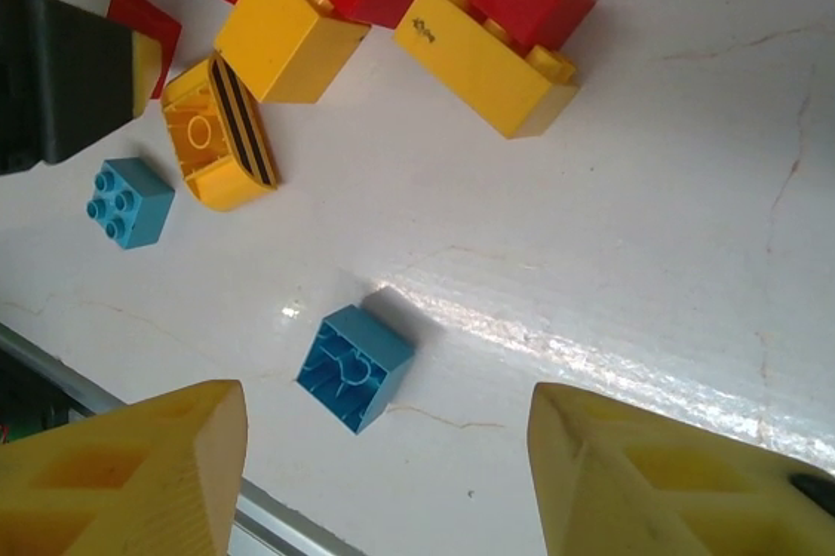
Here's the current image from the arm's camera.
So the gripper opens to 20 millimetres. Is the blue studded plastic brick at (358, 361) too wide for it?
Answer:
Yes
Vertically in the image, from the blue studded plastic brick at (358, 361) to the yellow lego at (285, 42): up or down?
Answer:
up
